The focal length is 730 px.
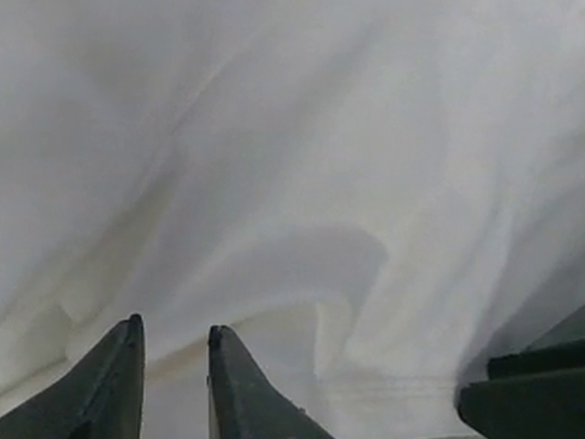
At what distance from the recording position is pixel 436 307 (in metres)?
0.272

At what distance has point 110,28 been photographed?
0.619 ft

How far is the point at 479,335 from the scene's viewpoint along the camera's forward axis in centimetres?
28.7

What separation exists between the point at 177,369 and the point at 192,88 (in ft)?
0.256

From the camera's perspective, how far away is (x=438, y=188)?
0.260m

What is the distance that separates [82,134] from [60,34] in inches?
1.03

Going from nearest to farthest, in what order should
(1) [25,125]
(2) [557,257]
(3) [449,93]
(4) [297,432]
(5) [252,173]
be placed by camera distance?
(4) [297,432]
(1) [25,125]
(5) [252,173]
(3) [449,93]
(2) [557,257]

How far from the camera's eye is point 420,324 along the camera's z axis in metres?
0.270

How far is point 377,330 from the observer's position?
258mm

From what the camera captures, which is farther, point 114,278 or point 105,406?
point 114,278

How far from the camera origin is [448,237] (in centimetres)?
26.8

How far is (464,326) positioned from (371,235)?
6.1cm

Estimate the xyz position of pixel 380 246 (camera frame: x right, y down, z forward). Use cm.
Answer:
(2.9, 0.9, 25.2)

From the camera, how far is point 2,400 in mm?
194

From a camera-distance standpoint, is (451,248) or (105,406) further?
(451,248)

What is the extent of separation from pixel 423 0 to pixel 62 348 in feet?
0.508

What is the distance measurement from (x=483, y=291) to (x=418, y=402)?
4.9 centimetres

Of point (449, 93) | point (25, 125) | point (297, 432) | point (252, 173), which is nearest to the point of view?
point (297, 432)

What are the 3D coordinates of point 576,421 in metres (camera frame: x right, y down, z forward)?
(0.089, 0.064, 0.239)

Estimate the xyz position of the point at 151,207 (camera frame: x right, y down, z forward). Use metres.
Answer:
(-0.038, -0.003, 0.195)

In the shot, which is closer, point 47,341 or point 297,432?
point 297,432

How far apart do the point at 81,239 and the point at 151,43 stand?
0.056 meters

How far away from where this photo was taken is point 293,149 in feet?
0.737
